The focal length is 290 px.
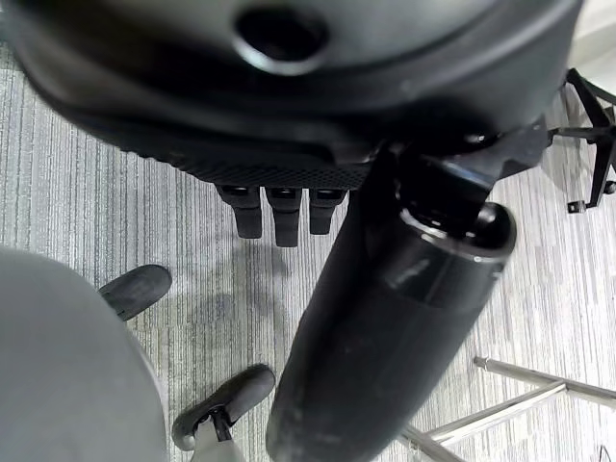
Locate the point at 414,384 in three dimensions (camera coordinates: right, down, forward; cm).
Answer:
(2.3, 3.6, 7.3)

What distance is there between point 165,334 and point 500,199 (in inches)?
38.41

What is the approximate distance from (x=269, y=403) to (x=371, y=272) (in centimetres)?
61.2

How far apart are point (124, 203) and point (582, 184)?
151.4 cm

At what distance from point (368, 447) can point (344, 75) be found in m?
0.097

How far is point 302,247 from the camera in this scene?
0.637 m

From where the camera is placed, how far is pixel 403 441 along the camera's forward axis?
18.58 inches

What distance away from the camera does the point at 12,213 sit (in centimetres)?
46.0

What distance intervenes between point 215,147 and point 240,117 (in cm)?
1.2

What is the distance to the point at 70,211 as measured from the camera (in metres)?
0.488

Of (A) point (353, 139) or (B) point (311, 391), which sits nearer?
(A) point (353, 139)

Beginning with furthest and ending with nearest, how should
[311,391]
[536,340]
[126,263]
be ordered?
[536,340]
[126,263]
[311,391]

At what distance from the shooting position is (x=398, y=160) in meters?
0.066

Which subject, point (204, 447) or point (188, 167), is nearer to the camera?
point (188, 167)

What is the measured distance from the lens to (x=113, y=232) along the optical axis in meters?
0.507

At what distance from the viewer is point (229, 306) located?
0.569 meters

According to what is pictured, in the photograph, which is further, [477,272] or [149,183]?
[149,183]

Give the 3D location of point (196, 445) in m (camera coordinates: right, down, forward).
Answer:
(-0.201, 0.325, 0.468)

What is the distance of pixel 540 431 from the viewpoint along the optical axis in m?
0.912

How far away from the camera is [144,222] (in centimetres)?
52.6

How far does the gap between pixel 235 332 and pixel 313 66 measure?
585 millimetres

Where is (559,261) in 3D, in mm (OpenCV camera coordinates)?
(837, 67, 1028)

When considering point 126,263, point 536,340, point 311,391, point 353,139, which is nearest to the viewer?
point 353,139
